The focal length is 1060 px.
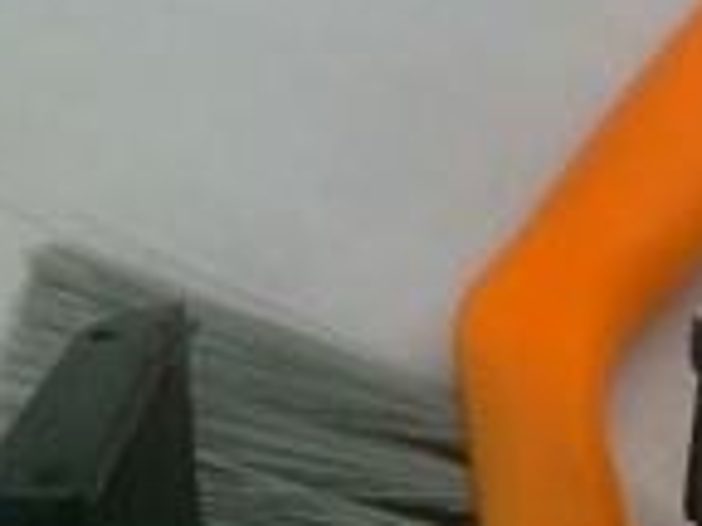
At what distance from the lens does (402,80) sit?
167 millimetres

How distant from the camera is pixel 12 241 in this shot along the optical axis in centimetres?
16.4

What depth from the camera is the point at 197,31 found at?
178 millimetres

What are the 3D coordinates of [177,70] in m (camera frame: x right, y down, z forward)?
(-0.028, -0.031, 0.175)

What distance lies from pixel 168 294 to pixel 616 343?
0.066 meters

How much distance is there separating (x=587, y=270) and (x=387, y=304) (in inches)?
1.35

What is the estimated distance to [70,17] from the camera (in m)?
0.185

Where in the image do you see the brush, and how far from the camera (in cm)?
[553, 406], 11.2 cm

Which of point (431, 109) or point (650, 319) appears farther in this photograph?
point (431, 109)

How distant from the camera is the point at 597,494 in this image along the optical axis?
10.4 centimetres

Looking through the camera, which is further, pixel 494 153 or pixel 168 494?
pixel 494 153

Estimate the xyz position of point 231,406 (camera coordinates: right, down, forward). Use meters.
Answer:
(-0.015, 0.018, 0.133)

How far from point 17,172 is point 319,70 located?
2.01 inches

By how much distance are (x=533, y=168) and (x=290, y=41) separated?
0.153ft

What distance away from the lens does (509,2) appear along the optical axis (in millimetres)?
171

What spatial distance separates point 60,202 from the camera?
6.54 inches

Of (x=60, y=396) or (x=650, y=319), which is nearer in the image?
(x=60, y=396)

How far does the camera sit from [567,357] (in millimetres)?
116
